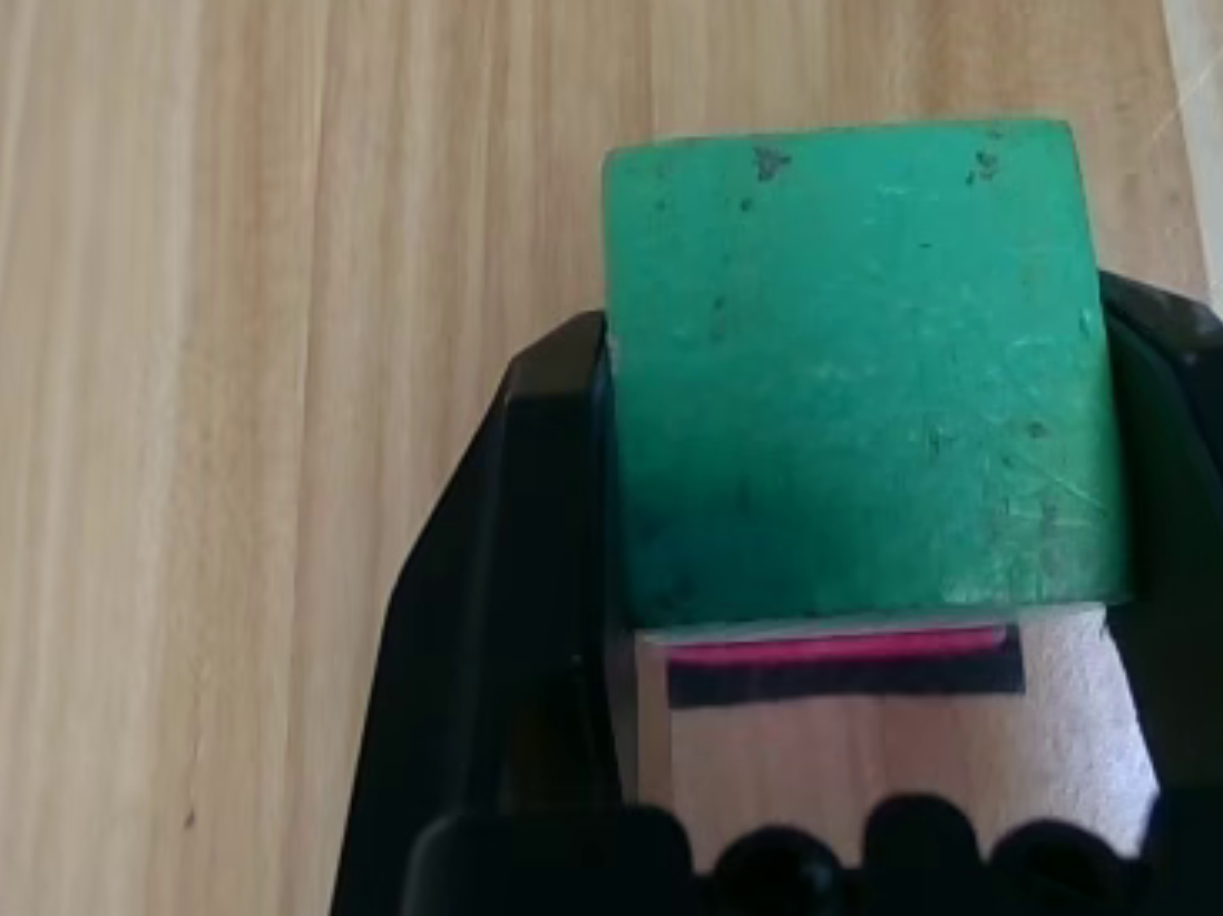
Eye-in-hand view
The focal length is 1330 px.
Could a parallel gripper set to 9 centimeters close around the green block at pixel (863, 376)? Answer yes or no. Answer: yes
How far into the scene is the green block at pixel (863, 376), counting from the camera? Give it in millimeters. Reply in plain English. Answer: The depth of the green block at pixel (863, 376) is 104 millimeters.
